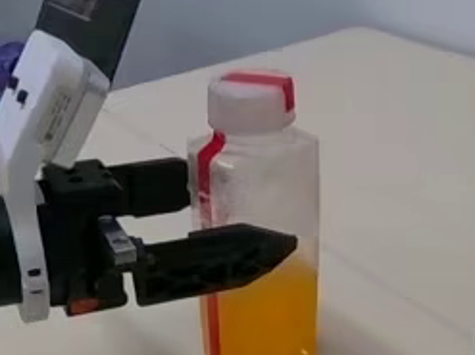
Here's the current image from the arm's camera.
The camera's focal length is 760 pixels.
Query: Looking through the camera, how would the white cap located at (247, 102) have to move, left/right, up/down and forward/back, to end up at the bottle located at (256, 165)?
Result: 0.00m right, 0.03m down, 0.01m forward.
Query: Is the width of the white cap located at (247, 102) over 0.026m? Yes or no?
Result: Yes.
